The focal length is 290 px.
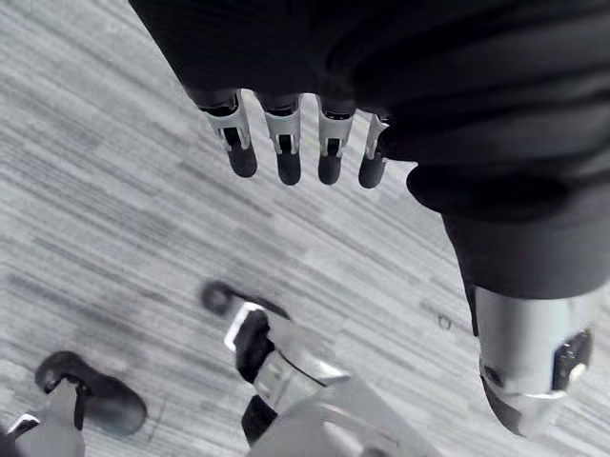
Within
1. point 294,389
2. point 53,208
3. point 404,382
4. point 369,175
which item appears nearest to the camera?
point 369,175

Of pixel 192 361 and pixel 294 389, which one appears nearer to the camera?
pixel 294 389

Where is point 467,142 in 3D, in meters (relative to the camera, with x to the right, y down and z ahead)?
(0.030, -0.019, 0.057)

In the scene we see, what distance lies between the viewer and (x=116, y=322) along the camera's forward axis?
526mm

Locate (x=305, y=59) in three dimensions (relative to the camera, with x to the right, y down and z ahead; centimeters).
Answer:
(-0.2, -4.4, 7.2)

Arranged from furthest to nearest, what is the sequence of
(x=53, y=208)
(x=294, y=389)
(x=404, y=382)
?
(x=404, y=382) → (x=53, y=208) → (x=294, y=389)

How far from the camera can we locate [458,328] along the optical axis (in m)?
0.762

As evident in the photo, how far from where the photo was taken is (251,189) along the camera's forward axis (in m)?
0.601

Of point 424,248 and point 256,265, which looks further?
point 424,248

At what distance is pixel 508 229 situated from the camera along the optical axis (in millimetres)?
65

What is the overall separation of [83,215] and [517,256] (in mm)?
639

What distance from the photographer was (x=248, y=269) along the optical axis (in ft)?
1.948

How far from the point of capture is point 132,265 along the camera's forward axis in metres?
0.534

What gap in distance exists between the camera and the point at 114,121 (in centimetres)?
53.0

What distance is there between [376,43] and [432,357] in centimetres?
80.9

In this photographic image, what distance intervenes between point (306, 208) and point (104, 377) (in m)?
0.490

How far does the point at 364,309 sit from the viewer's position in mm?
673

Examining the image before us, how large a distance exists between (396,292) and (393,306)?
34 mm

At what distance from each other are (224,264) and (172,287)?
10.4 centimetres

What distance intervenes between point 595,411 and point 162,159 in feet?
4.813

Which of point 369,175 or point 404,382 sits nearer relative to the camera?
point 369,175

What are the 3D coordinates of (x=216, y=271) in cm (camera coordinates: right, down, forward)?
(-19.2, 6.9, 57.6)

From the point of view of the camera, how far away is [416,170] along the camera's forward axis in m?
0.077
